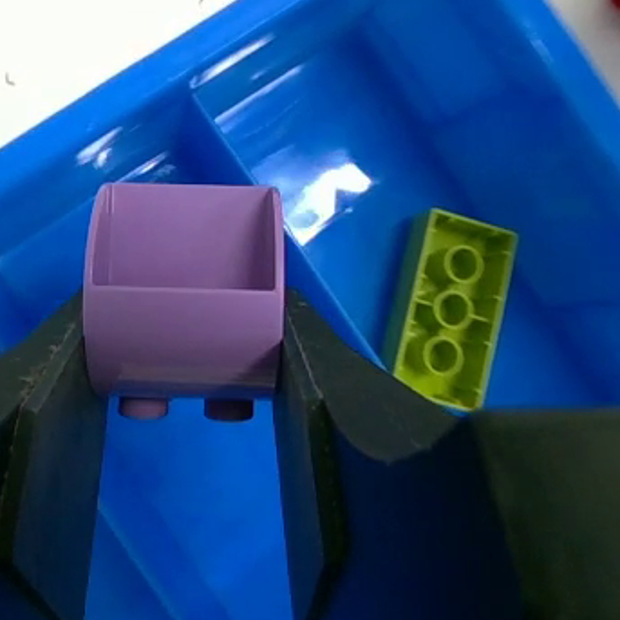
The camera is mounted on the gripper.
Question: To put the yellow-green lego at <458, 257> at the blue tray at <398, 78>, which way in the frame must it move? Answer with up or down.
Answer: up

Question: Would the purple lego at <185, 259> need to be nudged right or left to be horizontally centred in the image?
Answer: right

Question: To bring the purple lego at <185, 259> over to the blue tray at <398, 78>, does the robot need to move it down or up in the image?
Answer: up

